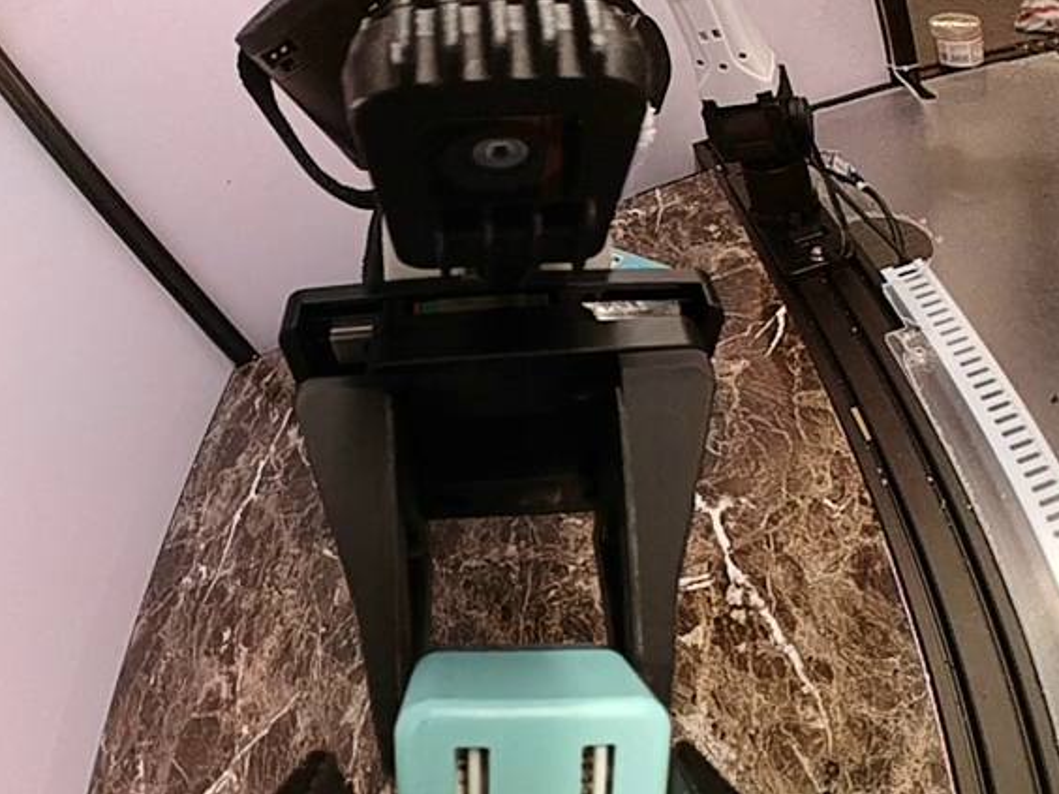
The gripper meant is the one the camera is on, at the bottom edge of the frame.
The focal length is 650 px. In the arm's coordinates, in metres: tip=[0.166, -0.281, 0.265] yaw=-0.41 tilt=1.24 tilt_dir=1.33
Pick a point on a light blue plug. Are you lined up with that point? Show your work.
Light blue plug: pixel (530, 753)
Going straight down, the gripper lands at: (503, 779)
Error right in the image ≈ 0.009 m
Error up in the image ≈ 0.000 m
Image right, in the arm's axes = (cos(yaw), sin(yaw)) = (cos(-0.41), sin(-0.41)) = (0.917, -0.399)
Image up, in the arm's axes = (-sin(yaw), cos(yaw)) = (0.399, 0.917)
Move = error right × image right + error up × image up = 0.009 × (0.917, -0.399) + 0.000 × (0.399, 0.917) = (0.008, -0.004) m
Goal = tip + move = (0.166, -0.281) + (0.008, -0.004) = (0.174, -0.285) m
Distance to move = √(0.008² + (-0.004)²) = 0.009 m
Lined up (within 0.02 m)? 0.009 < 0.02, so yes
